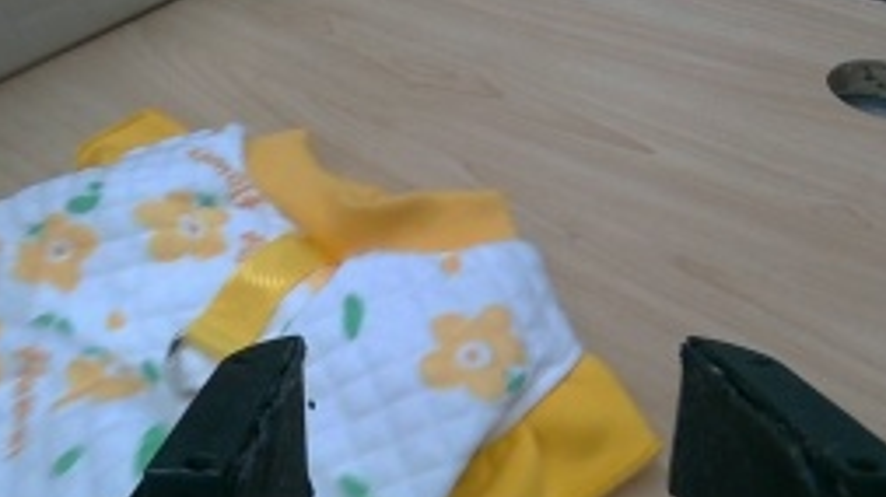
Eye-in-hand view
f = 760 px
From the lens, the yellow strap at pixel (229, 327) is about 22.2 cm away.
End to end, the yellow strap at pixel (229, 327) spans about 4.6 cm.
